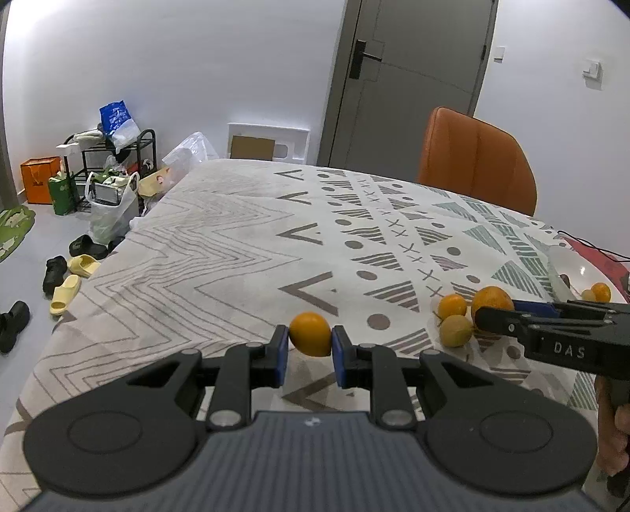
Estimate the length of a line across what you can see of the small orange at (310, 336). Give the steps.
Real size ≈ 2.3 cm
Opposite edges: (310, 312), (310, 355)
Apparent size = 355 - 312 = 43 px
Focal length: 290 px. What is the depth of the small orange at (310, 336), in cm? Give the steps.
Distance from the camera = focal length · real size / apparent size = 290 · 2.3 / 43 = 15.5 cm
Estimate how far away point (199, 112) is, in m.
1.44
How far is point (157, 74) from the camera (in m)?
1.26
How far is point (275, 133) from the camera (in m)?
1.53
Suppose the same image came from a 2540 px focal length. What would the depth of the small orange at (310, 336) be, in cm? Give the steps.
Distance from the camera = focal length · real size / apparent size = 2540 · 2.3 / 43 = 135.9 cm
